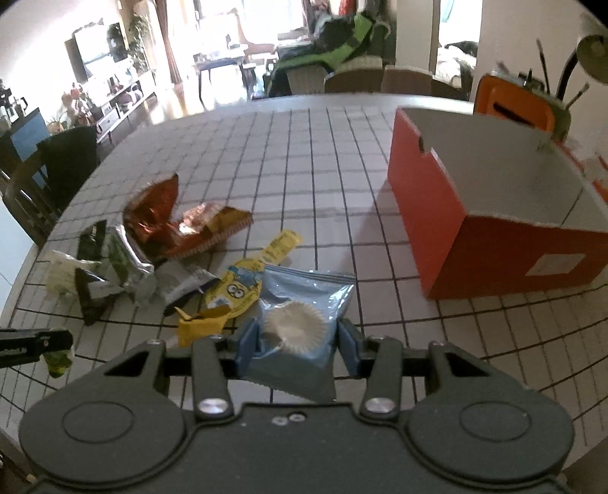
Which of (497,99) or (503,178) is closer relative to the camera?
(503,178)

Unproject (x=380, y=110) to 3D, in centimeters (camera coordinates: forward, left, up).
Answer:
(53.7, -17.7, 32.2)

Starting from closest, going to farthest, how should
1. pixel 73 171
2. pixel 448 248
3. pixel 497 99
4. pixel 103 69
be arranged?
1. pixel 448 248
2. pixel 497 99
3. pixel 73 171
4. pixel 103 69

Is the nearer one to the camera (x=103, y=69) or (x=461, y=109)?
(x=461, y=109)

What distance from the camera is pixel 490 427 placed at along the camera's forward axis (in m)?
0.042

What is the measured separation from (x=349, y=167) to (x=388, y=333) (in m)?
0.258

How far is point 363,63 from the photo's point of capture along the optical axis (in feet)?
5.239

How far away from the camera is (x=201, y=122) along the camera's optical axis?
1.863ft

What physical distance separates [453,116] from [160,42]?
4.932 metres

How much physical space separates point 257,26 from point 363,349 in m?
4.993

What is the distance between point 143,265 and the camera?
0.253 meters

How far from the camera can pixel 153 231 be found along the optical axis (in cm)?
30.6

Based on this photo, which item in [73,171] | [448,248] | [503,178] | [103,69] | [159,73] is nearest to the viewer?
[448,248]

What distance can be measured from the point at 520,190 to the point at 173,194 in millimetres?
510

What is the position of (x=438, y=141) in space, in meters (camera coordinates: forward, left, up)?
(0.325, -0.188, 0.158)

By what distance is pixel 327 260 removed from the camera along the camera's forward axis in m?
0.292

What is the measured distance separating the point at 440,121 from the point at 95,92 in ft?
12.247

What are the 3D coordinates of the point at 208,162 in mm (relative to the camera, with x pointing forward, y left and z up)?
(444, 152, 164)

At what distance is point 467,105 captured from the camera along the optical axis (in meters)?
0.585

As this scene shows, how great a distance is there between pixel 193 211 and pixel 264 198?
3.84 inches

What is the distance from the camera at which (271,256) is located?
0.287 meters

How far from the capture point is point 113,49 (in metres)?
2.444

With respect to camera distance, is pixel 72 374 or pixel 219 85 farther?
pixel 219 85
